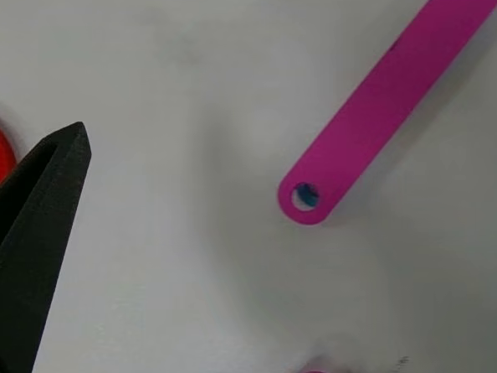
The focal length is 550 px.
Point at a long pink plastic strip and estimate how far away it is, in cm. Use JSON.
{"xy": [403, 76], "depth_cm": 19.0}
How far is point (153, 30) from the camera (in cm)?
21.8
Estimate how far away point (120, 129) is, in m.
0.21
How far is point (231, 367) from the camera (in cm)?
19.0
